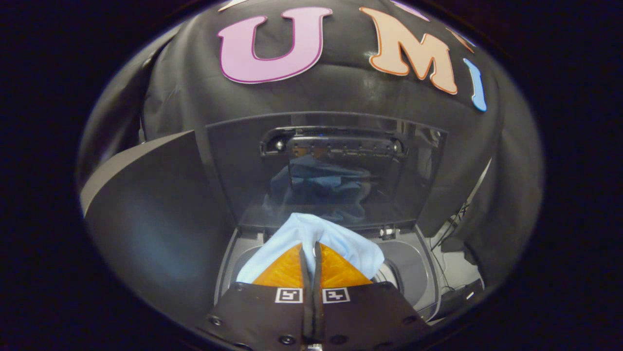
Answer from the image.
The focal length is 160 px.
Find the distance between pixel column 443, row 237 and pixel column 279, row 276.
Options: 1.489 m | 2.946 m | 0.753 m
1.489 m
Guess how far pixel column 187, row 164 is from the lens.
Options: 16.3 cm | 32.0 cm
16.3 cm
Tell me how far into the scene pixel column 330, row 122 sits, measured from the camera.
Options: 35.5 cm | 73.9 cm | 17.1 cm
17.1 cm
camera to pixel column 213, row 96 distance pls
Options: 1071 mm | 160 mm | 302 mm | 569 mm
302 mm
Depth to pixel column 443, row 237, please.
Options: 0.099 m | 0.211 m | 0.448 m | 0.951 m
0.951 m
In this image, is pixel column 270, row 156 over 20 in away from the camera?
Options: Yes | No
No
